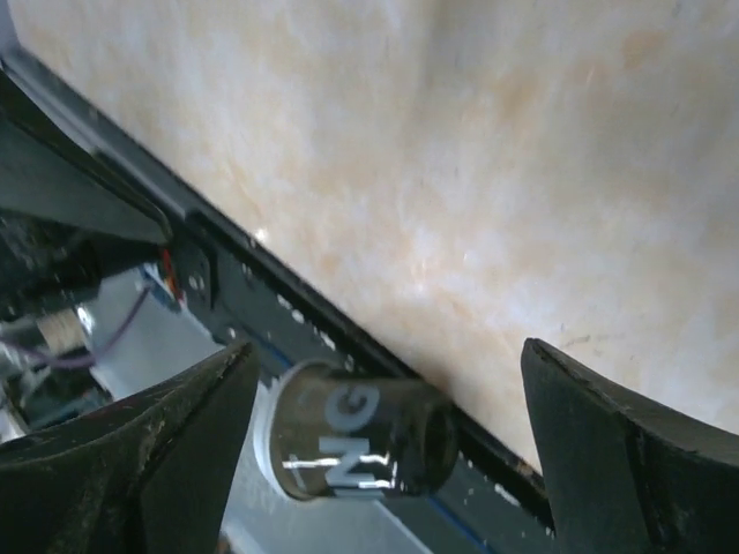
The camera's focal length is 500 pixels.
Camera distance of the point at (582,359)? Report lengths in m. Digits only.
0.222
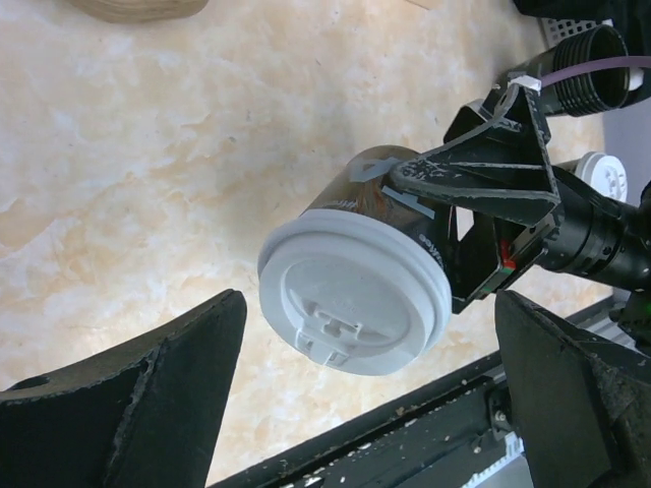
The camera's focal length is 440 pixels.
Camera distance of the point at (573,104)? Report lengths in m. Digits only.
0.453
